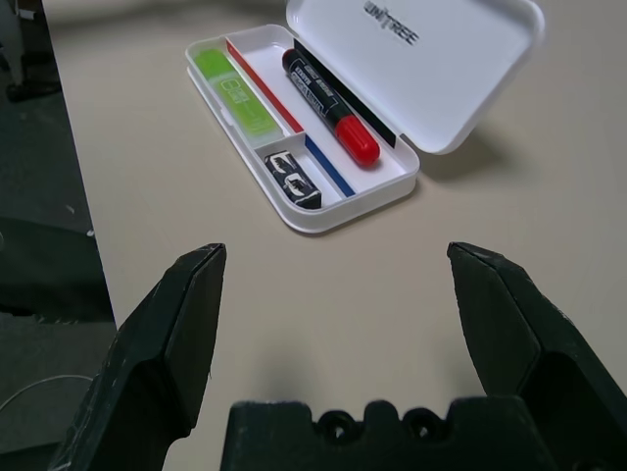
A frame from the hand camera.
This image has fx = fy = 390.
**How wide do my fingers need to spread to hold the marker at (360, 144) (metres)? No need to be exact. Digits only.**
0.02

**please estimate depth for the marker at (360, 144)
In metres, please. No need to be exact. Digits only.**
0.23

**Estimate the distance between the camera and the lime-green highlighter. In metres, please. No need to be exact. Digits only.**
0.24

